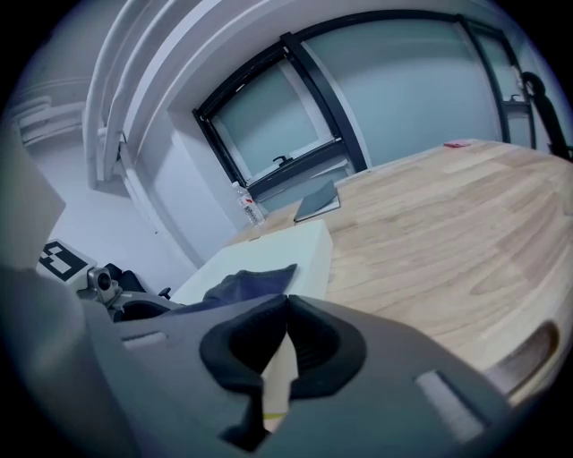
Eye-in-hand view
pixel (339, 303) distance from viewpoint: 14.6 cm
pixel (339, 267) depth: 19.4 cm
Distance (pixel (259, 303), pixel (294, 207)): 52.9 cm
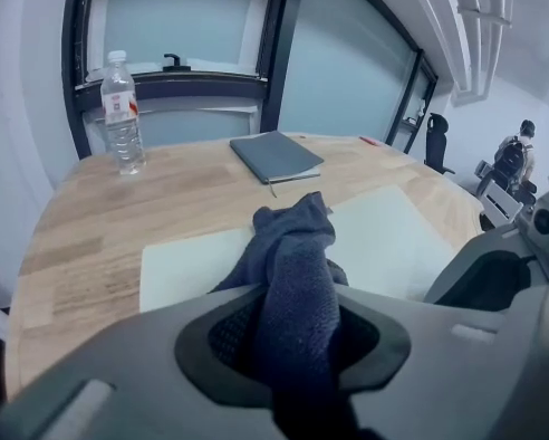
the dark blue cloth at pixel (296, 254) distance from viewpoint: 9.9 cm
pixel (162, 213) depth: 22.4 cm
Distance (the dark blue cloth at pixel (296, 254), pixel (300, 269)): 1.1 cm
